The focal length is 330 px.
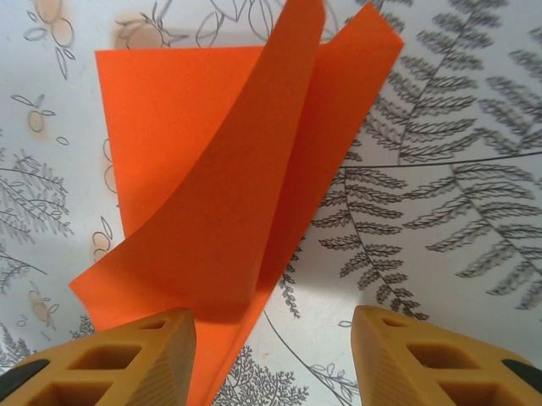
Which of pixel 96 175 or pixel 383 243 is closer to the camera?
pixel 383 243

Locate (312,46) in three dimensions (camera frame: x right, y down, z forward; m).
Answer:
(0.009, -0.035, 0.073)

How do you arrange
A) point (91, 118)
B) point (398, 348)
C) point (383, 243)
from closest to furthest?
point (398, 348)
point (383, 243)
point (91, 118)

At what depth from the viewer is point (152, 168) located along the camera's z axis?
0.108 metres

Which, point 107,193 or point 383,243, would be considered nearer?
point 383,243

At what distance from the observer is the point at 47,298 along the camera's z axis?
15.7cm

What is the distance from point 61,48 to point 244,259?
0.314 feet

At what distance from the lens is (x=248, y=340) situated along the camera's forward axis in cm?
11.6

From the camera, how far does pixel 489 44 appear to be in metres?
0.069

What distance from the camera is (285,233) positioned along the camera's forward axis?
0.319 feet

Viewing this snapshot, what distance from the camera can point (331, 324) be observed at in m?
0.101

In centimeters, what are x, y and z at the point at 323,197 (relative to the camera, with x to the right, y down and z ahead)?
(1.4, -0.1, 9.1)

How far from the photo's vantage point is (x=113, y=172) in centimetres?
11.8

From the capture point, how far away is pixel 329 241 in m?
0.094

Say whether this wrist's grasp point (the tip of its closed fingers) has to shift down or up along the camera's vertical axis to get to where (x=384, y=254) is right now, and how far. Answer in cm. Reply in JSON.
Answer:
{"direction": "up", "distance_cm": 2.0}

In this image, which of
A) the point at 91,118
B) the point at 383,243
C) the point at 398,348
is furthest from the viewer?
the point at 91,118

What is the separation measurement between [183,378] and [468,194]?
8.3cm

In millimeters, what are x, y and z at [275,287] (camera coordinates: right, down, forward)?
(1, 27, 105)

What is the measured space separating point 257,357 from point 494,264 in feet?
0.261

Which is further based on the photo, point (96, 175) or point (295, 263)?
point (96, 175)

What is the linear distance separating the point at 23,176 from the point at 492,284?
17.2cm

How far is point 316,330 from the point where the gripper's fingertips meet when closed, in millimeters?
18

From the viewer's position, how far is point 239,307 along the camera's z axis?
0.101m

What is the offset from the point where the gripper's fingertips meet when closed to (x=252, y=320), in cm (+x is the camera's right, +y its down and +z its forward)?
(-0.7, 0.6, 1.8)

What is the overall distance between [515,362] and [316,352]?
2.23 inches

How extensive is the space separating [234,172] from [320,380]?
0.246 feet

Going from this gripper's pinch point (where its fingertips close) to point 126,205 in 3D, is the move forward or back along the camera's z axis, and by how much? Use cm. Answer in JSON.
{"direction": "forward", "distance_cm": 2.3}
